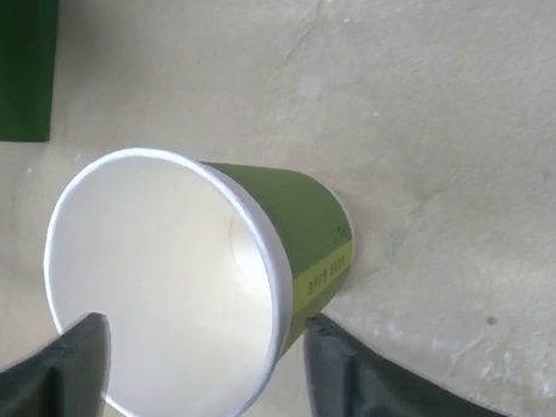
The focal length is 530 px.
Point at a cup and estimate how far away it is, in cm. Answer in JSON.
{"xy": [200, 328], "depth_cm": 21.6}
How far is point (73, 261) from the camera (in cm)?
18.3
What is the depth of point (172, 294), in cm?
21.6
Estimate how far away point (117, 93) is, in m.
0.31
